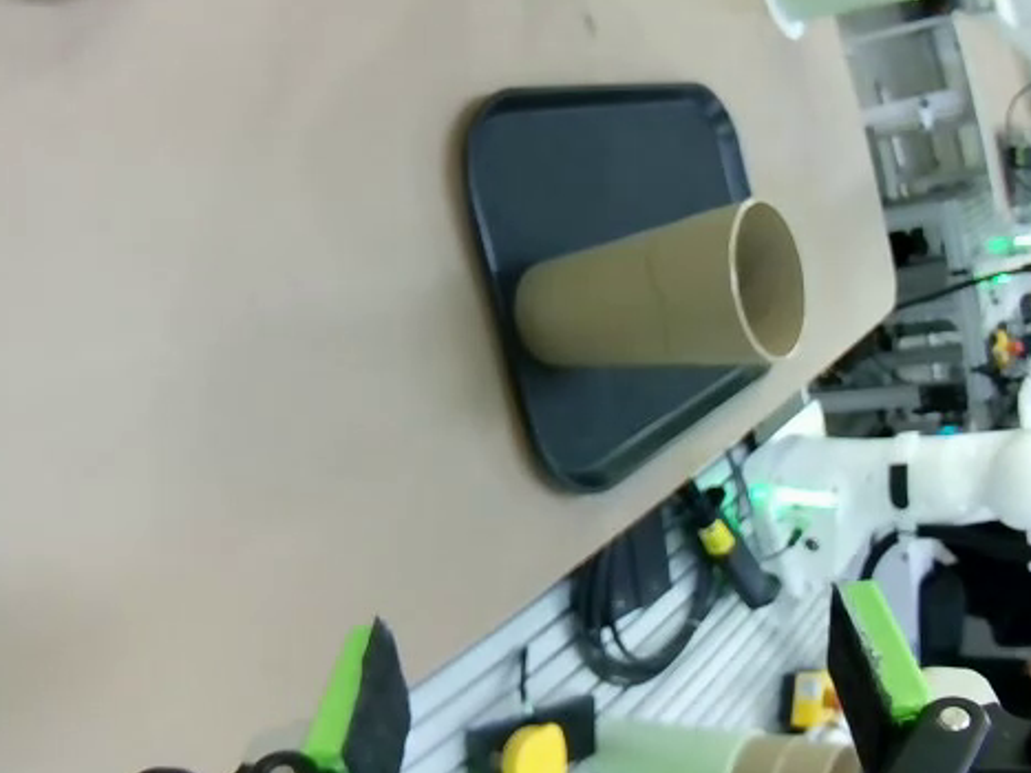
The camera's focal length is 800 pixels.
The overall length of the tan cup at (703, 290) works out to seventeen centimetres.
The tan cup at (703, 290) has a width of seven centimetres.
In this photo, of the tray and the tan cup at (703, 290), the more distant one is the tray.
